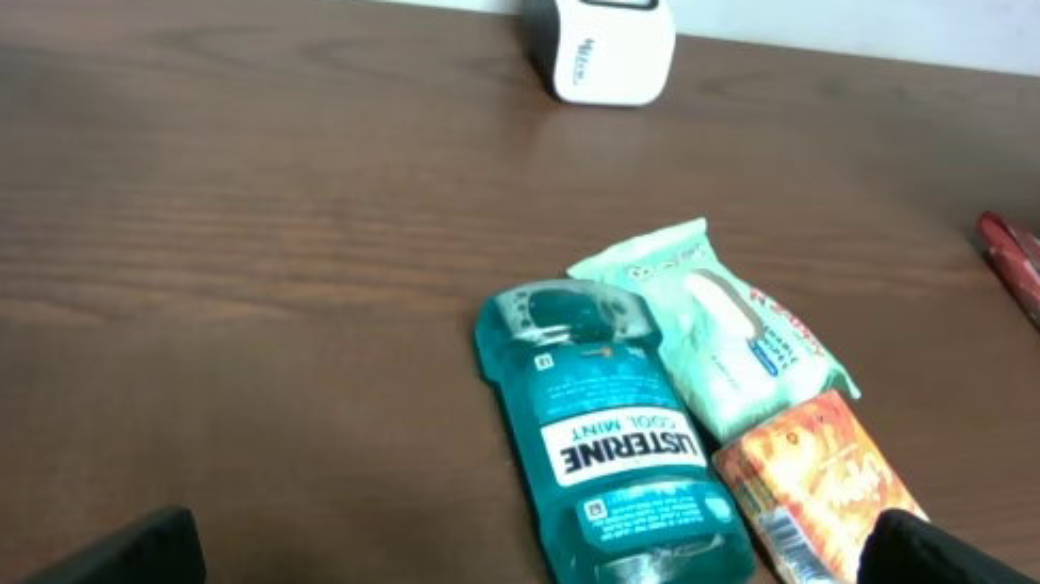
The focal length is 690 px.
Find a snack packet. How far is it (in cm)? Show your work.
Position in the image: (813, 482)
Edge pixels: (772, 556), (892, 470)
Apparent span = sqrt((892 - 772)^2 + (556 - 470)^2) = 148 px
Physical span: about 5.2 cm
Depth = focal length * physical span / apparent span = 690 * 5.2 / 148 = 24.2 cm
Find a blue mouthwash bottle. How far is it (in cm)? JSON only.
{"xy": [638, 521], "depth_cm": 21.3}
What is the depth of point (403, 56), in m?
0.488
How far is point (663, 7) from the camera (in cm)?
47.8
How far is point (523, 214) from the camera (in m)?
0.383
